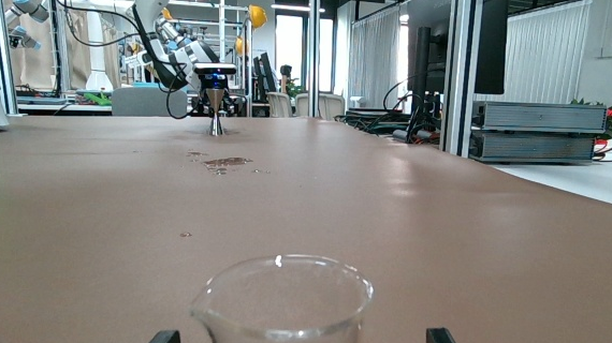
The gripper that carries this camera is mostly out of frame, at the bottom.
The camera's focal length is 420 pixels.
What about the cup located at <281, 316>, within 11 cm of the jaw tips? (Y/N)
Y
